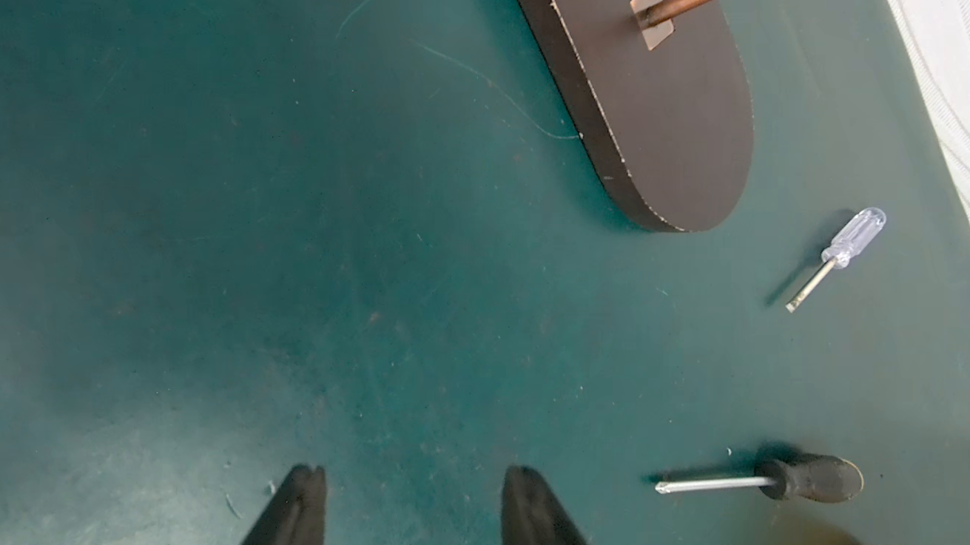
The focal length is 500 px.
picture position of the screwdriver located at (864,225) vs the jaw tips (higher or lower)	Higher
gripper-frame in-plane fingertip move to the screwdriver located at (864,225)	Right: 0.328 m / down: 0.080 m
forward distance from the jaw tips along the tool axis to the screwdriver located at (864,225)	0.259 m
